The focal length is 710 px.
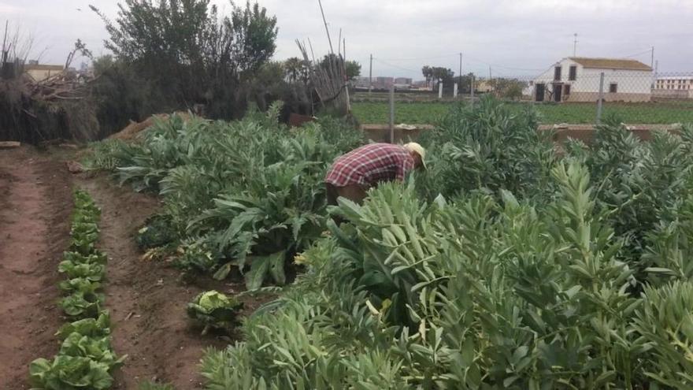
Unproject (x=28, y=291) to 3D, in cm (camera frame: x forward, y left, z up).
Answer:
(585, 263, -80)

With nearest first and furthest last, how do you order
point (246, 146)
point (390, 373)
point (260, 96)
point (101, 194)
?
point (390, 373), point (246, 146), point (101, 194), point (260, 96)

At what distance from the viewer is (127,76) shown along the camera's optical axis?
18.1 meters

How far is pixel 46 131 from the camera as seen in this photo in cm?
1656

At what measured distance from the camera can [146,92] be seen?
17891mm

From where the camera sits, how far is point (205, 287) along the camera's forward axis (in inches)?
231

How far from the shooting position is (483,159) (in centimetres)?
357

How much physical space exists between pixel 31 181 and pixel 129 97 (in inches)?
248

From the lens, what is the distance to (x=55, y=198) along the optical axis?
10.4 meters

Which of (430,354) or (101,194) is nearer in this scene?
(430,354)

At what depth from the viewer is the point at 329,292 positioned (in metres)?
2.31

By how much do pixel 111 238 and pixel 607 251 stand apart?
686 centimetres

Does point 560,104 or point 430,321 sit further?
point 560,104

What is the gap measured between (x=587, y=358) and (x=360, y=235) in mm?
866

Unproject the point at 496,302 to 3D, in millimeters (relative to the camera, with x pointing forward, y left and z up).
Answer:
(1764, -374, -267)

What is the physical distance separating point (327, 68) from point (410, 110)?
661 inches

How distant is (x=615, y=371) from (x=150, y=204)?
8397 mm

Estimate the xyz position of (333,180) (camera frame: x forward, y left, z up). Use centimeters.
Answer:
(560, 10, 12)

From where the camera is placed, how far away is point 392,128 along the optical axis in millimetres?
11266

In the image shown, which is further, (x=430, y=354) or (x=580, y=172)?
(x=580, y=172)

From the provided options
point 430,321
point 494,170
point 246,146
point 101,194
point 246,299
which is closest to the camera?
point 430,321

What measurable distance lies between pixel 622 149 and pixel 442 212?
54.4 inches

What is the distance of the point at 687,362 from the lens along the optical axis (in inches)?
59.7
